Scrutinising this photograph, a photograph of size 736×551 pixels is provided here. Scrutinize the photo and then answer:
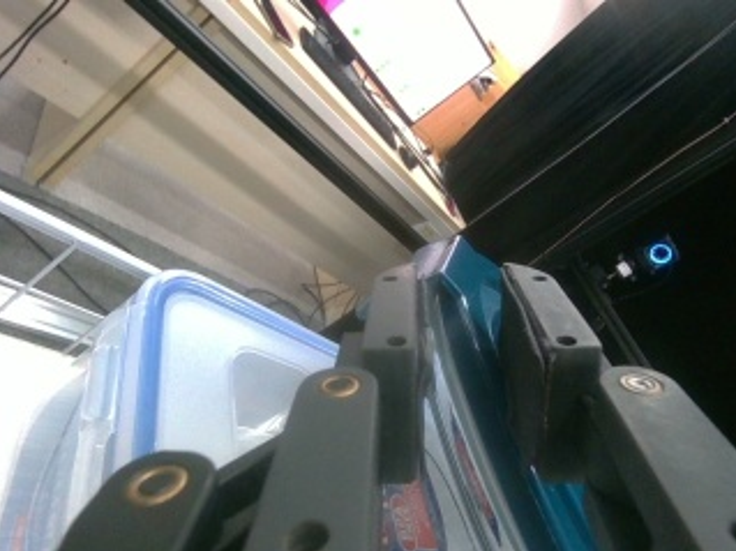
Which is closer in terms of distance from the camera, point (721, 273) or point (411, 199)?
point (721, 273)

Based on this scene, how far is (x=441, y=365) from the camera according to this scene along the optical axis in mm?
92

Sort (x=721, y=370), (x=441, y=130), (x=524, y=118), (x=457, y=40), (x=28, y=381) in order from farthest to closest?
(x=441, y=130), (x=524, y=118), (x=457, y=40), (x=721, y=370), (x=28, y=381)

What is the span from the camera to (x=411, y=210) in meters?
1.589

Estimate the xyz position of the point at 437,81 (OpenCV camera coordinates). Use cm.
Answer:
(22.2, -61.4, 157.3)

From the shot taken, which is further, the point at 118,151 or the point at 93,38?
the point at 118,151

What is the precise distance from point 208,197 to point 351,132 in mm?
453

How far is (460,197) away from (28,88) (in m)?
1.249

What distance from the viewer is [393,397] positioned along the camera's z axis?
79mm

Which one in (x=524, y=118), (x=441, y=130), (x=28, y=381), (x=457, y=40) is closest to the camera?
(x=28, y=381)

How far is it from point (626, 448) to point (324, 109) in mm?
1303

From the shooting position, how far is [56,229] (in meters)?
0.150

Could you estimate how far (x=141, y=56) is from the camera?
1135 millimetres

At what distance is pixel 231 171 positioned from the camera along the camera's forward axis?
1414 millimetres

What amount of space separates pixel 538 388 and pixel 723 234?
1379 millimetres

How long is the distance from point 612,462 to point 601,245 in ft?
4.450

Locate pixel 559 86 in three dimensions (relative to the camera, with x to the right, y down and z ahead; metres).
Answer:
(0.661, -0.653, 1.670)

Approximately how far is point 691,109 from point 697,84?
0.186ft

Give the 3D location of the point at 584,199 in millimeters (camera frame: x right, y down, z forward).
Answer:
(554, -195, 1233)

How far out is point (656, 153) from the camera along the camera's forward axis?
116.2cm

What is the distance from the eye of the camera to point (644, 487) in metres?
0.054

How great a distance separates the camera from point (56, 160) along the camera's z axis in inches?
49.91
